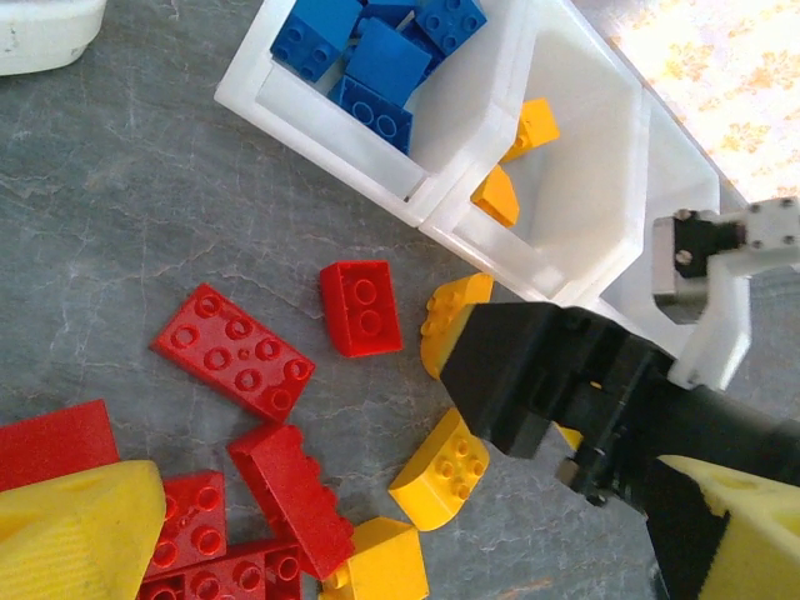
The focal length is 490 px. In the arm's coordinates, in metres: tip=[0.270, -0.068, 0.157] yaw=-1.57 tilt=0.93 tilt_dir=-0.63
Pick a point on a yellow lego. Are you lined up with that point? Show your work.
Yellow lego: at (448, 465)
Going straight down, the gripper lands at: (188, 453)
Gap right in the picture ≈ 0.127 m
Gap up in the picture ≈ -0.009 m
Picture right, in the arm's axes = (cos(yaw), sin(yaw)) = (cos(-1.57), sin(-1.57)) = (0.001, -1.000)
Picture up, in the arm's axes = (-sin(yaw), cos(yaw)) = (1.000, 0.001)
Move = gap right * picture right + gap up * picture up = 0.127 * (0.001, -1.000) + (-0.009) * (1.000, 0.001) = (-0.009, -0.127) m
Target = tip + move = (0.270, -0.068) + (-0.009, -0.127) = (0.261, -0.195) m
Distance to move = sqrt((-0.009)^2 + (-0.127)^2) = 0.127 m
Lined up (within 0.02 m)? 0.127 >= 0.02, so no
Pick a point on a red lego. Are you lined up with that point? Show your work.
Red lego: at (213, 338)
Going straight down, the gripper lands at: (188, 453)
Gap right in the picture ≈ 0.001 m
Gap up in the picture ≈ 0.048 m
Picture right, in the arm's axes = (cos(yaw), sin(yaw)) = (cos(-1.57), sin(-1.57)) = (0.001, -1.000)
Picture up, in the arm's axes = (-sin(yaw), cos(yaw)) = (1.000, 0.001)
Move = gap right * picture right + gap up * picture up = 0.001 * (0.001, -1.000) + 0.048 * (1.000, 0.001) = (0.048, -0.001) m
Target = tip + move = (0.270, -0.068) + (0.048, -0.001) = (0.318, -0.069) m
Distance to move = sqrt(0.048^2 + (-0.001)^2) = 0.048 m
Lined up (within 0.02 m)? 0.048 >= 0.02, so no
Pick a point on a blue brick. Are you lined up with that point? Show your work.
Blue brick: at (388, 119)
Going straight down, the gripper lands at: (188, 453)
Gap right in the picture ≈ 0.084 m
Gap up in the picture ≈ 0.181 m
Picture right, in the arm's axes = (cos(yaw), sin(yaw)) = (cos(-1.57), sin(-1.57)) = (0.001, -1.000)
Picture up, in the arm's axes = (-sin(yaw), cos(yaw)) = (1.000, 0.001)
Move = gap right * picture right + gap up * picture up = 0.084 * (0.001, -1.000) + 0.181 * (1.000, 0.001) = (0.181, -0.084) m
Target = tip + move = (0.270, -0.068) + (0.181, -0.084) = (0.451, -0.152) m
Distance to move = sqrt(0.181^2 + (-0.084)^2) = 0.200 m
Lined up (within 0.02 m)? 0.200 >= 0.02, so no
